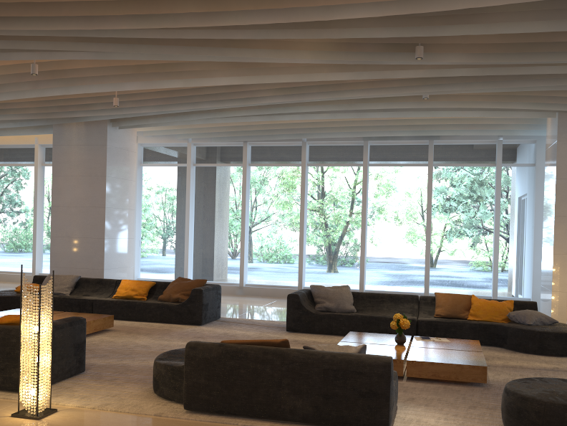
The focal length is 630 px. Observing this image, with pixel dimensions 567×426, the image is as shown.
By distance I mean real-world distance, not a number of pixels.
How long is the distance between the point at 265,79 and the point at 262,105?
2.27 m

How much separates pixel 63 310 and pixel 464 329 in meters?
6.29

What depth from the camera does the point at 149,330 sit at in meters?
9.07

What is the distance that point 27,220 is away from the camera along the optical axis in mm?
16200

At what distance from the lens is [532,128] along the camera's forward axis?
1242 centimetres

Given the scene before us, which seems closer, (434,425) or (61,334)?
(434,425)

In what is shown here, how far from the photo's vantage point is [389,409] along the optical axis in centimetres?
469

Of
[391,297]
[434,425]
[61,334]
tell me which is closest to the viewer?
[434,425]

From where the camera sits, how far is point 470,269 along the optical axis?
13.5m

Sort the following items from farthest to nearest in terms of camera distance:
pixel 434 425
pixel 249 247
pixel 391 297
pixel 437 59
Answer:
pixel 249 247 → pixel 391 297 → pixel 437 59 → pixel 434 425

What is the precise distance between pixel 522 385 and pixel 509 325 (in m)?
3.72

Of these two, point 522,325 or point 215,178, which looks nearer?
point 522,325

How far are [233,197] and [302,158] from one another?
1.90m

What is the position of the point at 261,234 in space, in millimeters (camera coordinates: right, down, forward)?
(-506, 490, 14655)

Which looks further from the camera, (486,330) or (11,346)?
(486,330)

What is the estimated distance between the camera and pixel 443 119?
12514 millimetres

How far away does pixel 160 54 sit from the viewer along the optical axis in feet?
25.0

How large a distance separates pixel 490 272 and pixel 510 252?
1.90 ft

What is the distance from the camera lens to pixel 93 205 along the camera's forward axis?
41.9ft

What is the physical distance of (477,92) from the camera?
894 centimetres

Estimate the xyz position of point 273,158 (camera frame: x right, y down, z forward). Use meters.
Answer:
(-0.24, -1.25, 14.65)

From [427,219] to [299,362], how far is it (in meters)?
9.21

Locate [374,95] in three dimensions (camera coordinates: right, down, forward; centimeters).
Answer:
(134, -171, 942)
